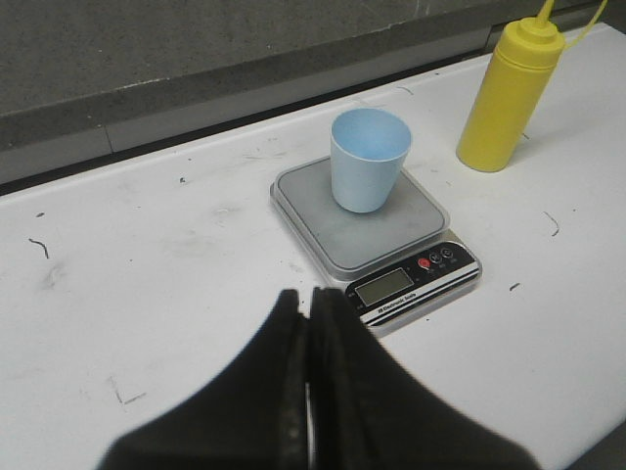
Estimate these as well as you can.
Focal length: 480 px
What's the distance between the point at (x=252, y=139) and the point at (x=173, y=233) (inches)? Reply in plain English.
About 6.7 inches, straight-line.
What's the distance between the point at (x=312, y=81) and the point at (x=404, y=127) (inches)? Reply in plain English.
About 9.1 inches, straight-line.
What's the distance between the point at (x=93, y=355) and the point at (x=483, y=50) (inches)? Reply in plain English.
About 27.9 inches, straight-line.
How much distance separates the camera from the point at (x=252, y=139) (inches)? Reply in plain English.
Close to 23.8 inches.
How far is the point at (x=404, y=127) from me, looking through this camera (inches)? Reply in plain English.
Roughly 17.4 inches.
I'd like the distance from the camera to the point at (x=312, y=81). In inches, please. Reply in plain English.
Somewhere near 25.0 inches.
In terms of distance from the camera, by what margin does the point at (x=173, y=233) exceed the point at (x=93, y=355) (inches)? Reply in plain English.
The point at (x=173, y=233) is farther by 3.6 inches.
What's the depth of the point at (x=483, y=50) in this frame (inches)? Reply in plain English.
Approximately 30.9 inches.
